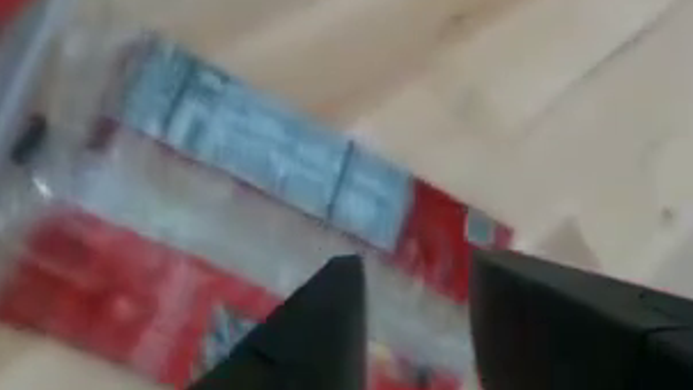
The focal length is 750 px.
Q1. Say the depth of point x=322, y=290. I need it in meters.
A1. Point x=322, y=290 sits about 0.089 m away.

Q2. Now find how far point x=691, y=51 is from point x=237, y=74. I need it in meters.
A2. approx 0.244 m

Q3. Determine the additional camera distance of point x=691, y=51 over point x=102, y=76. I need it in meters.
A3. Point x=691, y=51 sits 0.132 m further back.

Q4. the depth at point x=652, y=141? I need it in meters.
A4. Looks like 0.351 m.

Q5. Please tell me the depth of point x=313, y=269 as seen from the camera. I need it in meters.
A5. 0.264 m, roughly.

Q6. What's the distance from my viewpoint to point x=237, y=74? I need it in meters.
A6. Depth: 0.265 m.

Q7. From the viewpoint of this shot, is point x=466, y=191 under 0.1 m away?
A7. no

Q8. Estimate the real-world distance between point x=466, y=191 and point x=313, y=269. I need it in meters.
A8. It comes to 0.075 m.

